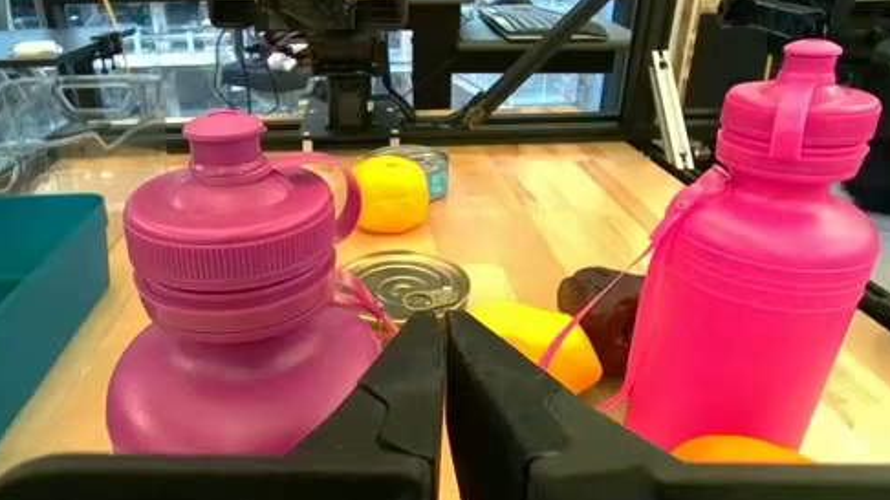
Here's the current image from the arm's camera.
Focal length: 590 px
Query: A person stands across from the camera looking straight at it. To that person, is the bottle near (768,246) on the right or left side of the yellow fruit near (394,182)?
Result: left
Query: If the yellow fruit near (394,182) and the bottle near (768,246) exchange spots in this image, where does the bottle near (768,246) sit relative to the yellow fruit near (394,182), right or left?
Result: left
Query: A laser rangefinder at the camera fires one pulse that strikes both the bottle near (768,246) and the yellow fruit near (394,182). Does the reflection off the bottle near (768,246) come back later?
Result: no
Query: With +z pointing forward from the camera, does the yellow fruit near (394,182) have the greater z coordinate compared with the bottle near (768,246)?
Result: yes
